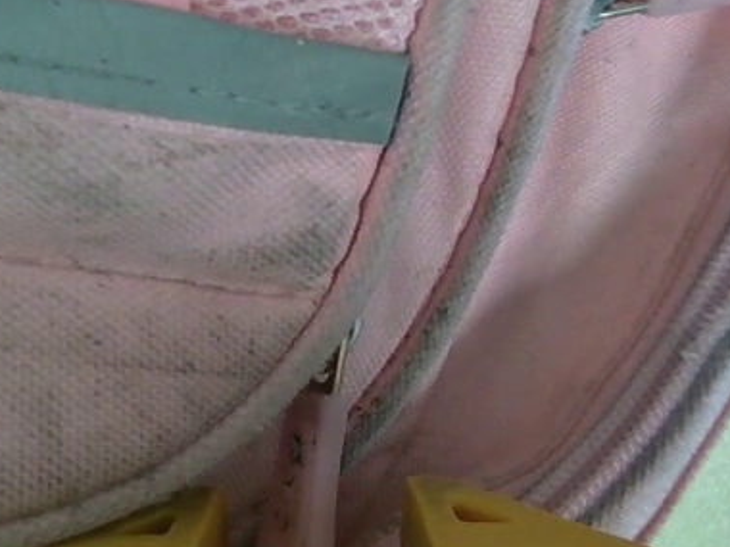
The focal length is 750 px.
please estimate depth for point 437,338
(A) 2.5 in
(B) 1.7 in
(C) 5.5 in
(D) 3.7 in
(D) 3.7 in
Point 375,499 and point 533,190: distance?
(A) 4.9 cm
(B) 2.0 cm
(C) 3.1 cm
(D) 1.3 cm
(A) 4.9 cm
